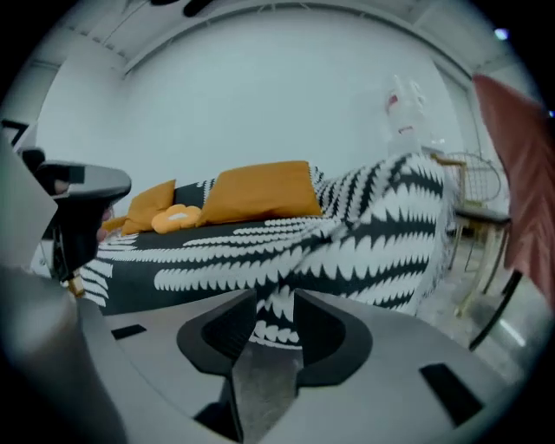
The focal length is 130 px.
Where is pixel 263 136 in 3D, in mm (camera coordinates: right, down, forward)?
(-77, -542, 723)

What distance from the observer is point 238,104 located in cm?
65.8

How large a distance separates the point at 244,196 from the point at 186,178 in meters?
0.63

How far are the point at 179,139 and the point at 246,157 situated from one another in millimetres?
564

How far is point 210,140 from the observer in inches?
28.97

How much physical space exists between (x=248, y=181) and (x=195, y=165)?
1.727 ft

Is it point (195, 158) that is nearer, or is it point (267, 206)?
point (267, 206)

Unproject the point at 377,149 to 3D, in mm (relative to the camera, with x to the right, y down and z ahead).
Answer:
(704, -513, 697)

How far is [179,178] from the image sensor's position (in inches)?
32.44

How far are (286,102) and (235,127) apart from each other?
36.1 cm

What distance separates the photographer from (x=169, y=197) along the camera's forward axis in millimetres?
745

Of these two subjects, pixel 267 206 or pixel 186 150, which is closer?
pixel 267 206

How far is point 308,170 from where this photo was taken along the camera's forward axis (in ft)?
1.93

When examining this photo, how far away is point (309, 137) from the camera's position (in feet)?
2.34

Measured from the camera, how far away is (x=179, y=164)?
0.79 meters

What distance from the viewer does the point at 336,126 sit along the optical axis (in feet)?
2.23

